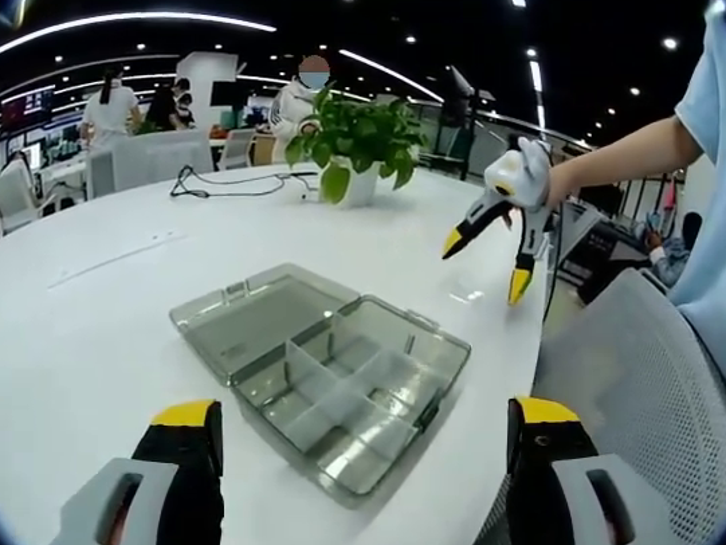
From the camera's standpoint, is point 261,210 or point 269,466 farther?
point 261,210

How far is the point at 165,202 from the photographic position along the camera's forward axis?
1.983 feet

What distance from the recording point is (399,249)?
51.2 cm

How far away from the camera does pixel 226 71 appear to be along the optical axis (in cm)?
399.9

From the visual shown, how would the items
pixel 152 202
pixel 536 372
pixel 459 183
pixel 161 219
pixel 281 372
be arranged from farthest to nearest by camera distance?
pixel 459 183, pixel 152 202, pixel 161 219, pixel 536 372, pixel 281 372

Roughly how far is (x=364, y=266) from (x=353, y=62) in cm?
572.3

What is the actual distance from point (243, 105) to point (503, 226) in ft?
12.223

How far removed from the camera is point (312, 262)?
0.419 m

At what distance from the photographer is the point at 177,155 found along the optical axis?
0.899m

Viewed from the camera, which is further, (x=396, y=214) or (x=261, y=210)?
(x=396, y=214)

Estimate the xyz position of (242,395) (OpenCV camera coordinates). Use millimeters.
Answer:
(-75, 76, 153)

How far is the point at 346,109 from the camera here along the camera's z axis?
0.607m

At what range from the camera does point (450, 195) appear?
44.58 inches

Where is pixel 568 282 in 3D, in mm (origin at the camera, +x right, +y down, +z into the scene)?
(2130, 90, 2384)

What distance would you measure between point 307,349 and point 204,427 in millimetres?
155

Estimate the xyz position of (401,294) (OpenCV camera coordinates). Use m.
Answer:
(0.052, 0.029, 0.375)

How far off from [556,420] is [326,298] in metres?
0.246

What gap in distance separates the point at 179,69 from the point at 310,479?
19.911 feet

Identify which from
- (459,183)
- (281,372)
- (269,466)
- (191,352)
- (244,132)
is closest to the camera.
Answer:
(269,466)

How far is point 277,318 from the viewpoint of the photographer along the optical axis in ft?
0.838

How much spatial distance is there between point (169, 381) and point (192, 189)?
2.369ft

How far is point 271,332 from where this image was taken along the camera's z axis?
0.236m
